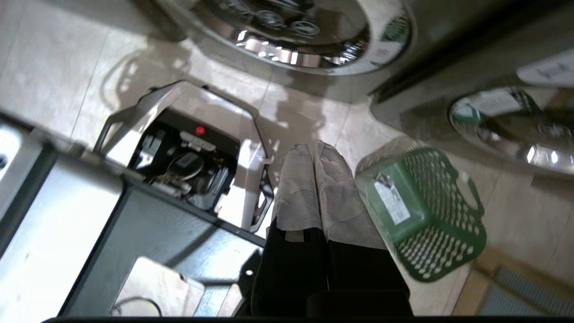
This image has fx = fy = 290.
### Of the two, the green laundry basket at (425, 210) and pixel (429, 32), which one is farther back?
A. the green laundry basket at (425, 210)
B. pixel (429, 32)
A.

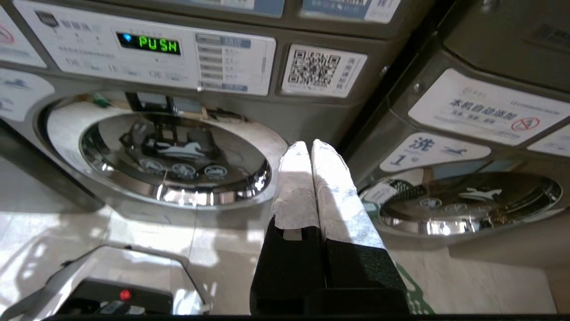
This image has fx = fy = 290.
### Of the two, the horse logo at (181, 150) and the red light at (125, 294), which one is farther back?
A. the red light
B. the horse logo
A.

